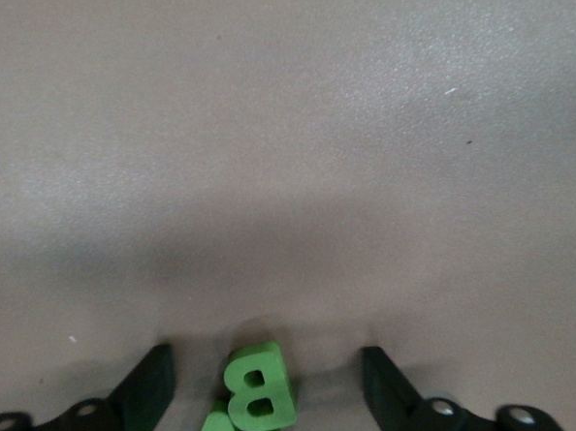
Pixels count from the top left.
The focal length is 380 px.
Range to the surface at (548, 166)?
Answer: About 12.9 cm
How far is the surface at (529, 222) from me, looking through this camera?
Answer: About 13.2 cm
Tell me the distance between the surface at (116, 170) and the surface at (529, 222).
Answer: About 15.1 cm
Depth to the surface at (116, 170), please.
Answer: About 13.9 cm
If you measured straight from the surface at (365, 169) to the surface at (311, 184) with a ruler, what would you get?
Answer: About 2.0 cm
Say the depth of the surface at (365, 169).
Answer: About 13.3 cm
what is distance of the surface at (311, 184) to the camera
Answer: About 13.5 cm
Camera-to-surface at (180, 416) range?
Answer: About 15.0 cm
